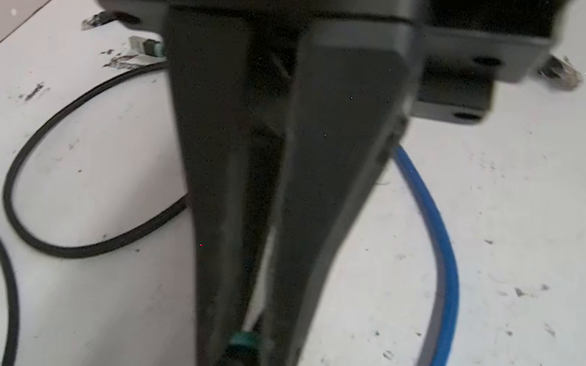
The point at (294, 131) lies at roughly 9.5 cm from the camera.
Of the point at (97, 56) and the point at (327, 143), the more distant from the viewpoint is the point at (97, 56).
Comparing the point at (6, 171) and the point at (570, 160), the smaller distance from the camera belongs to the point at (570, 160).
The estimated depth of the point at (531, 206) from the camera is 25.6 cm.
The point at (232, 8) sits 9.4 cm from the camera.
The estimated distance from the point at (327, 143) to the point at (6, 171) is 34.4 cm.
